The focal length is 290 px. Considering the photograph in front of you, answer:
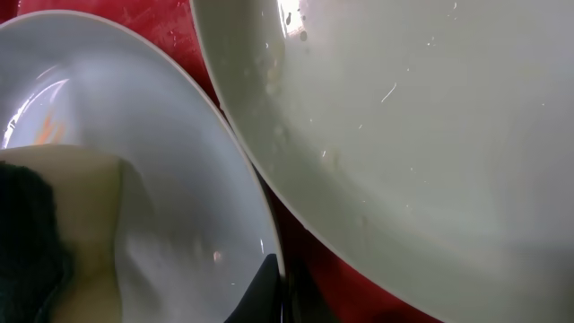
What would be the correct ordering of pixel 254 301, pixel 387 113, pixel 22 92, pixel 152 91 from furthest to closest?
pixel 22 92 → pixel 152 91 → pixel 387 113 → pixel 254 301

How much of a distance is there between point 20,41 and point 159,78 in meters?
0.06

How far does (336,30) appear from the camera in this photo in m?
0.09

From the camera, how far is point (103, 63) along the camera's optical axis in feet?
0.37

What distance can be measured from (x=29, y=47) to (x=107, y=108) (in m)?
0.04

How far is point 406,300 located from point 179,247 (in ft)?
0.27

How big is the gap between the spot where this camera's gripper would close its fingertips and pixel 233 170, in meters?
0.04

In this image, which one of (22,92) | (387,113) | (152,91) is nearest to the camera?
(387,113)

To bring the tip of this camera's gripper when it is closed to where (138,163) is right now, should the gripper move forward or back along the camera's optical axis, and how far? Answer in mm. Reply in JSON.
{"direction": "forward", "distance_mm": 20}

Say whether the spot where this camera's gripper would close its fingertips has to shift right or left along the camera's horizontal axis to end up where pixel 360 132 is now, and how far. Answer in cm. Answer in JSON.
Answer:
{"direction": "right", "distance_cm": 2.3}

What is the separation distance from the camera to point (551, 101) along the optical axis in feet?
0.24

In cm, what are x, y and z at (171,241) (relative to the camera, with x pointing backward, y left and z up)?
(-11.4, 4.4, -3.2)

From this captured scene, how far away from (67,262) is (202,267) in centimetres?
5.1

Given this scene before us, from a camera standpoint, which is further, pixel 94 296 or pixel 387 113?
pixel 94 296

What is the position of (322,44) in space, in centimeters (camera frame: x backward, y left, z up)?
(-8.9, -1.2, 3.6)

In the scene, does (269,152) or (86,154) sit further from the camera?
(86,154)

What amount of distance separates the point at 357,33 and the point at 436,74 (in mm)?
26

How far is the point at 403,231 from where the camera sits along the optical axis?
84 mm

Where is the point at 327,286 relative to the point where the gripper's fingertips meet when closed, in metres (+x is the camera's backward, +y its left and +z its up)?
(-0.004, -0.015, -0.008)

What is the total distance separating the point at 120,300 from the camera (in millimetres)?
127

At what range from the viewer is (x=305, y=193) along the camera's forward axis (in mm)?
81

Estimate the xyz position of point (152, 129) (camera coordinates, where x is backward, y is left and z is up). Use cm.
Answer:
(-11.0, 5.0, 1.2)

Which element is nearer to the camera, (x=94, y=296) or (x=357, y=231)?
(x=357, y=231)

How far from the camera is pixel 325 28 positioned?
0.09m

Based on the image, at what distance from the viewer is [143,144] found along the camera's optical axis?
0.369ft

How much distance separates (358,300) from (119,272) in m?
0.10

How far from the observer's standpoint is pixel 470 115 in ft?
0.26
